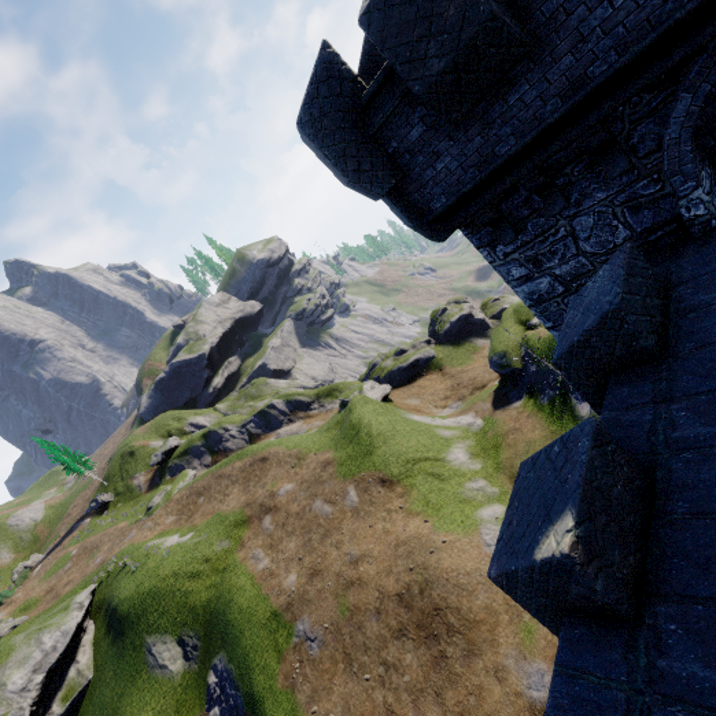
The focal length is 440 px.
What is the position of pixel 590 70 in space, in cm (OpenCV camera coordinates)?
(286, -352, 517)

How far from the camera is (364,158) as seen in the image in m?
7.28

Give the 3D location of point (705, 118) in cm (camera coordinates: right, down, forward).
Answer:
(508, -349, 606)

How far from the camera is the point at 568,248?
7.39 meters

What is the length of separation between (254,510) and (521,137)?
1355 inches

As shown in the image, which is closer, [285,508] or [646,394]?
[646,394]

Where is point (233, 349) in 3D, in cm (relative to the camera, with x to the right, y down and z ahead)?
(-2193, -162, 8001)

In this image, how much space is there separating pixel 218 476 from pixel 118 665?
51.1 ft

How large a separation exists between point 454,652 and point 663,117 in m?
19.8

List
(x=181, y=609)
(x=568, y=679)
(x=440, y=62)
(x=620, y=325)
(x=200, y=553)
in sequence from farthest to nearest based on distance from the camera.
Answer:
(x=200, y=553)
(x=181, y=609)
(x=440, y=62)
(x=620, y=325)
(x=568, y=679)

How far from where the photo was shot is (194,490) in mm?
44136

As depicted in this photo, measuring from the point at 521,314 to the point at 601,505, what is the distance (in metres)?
33.9

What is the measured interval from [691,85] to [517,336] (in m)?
29.9

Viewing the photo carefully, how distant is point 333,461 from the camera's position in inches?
1288

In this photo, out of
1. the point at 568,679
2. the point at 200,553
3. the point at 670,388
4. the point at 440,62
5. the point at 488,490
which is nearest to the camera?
the point at 568,679

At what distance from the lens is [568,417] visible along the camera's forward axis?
80.7ft

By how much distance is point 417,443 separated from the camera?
30.7 m

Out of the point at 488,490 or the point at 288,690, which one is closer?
the point at 288,690

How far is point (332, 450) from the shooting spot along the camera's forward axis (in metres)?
34.3

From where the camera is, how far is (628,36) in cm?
479

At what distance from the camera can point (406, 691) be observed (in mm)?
18305

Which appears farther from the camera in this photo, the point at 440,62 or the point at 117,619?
the point at 117,619

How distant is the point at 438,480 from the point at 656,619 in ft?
81.6
